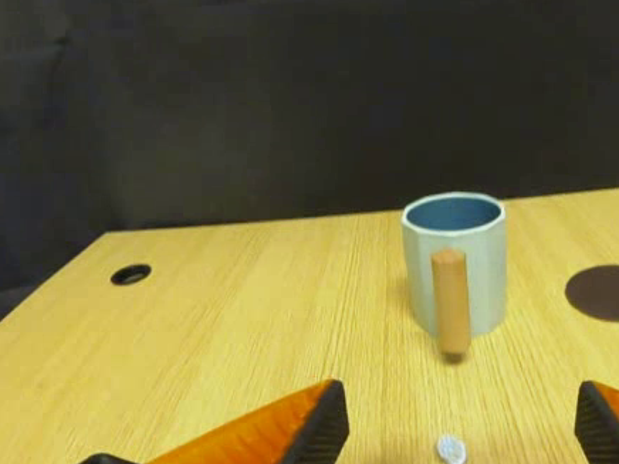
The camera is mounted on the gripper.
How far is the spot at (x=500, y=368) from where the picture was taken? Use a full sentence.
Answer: In camera coordinates, the spot at (x=500, y=368) has a depth of 0.259 m.
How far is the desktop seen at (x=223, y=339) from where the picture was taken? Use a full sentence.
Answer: In camera coordinates, the desktop seen at (x=223, y=339) has a depth of 0.350 m.
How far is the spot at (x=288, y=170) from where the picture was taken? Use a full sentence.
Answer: In camera coordinates, the spot at (x=288, y=170) has a depth of 0.527 m.
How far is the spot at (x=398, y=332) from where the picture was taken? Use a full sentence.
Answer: In camera coordinates, the spot at (x=398, y=332) has a depth of 0.318 m.
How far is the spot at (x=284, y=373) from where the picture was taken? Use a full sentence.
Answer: In camera coordinates, the spot at (x=284, y=373) has a depth of 0.301 m.
